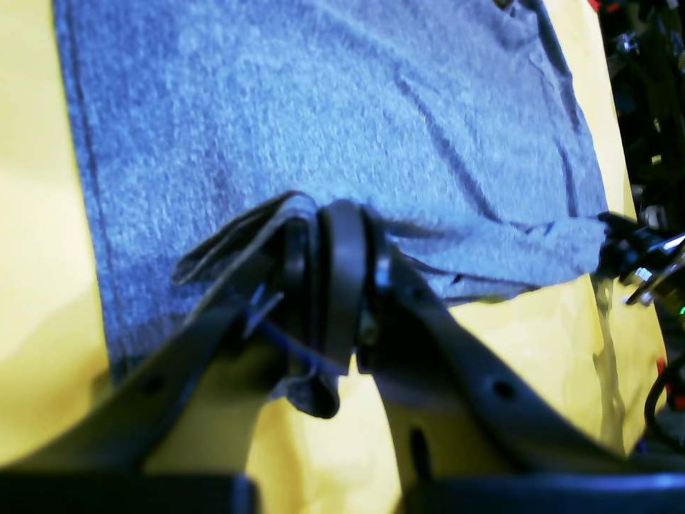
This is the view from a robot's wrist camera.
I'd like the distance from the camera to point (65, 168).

About 154 mm

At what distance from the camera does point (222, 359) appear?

About 75 mm

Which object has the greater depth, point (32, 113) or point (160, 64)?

Point (160, 64)

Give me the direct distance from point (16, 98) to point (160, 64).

About 64 mm

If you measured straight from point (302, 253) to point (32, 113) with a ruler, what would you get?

About 134 mm

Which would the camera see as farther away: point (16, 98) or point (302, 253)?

Point (16, 98)

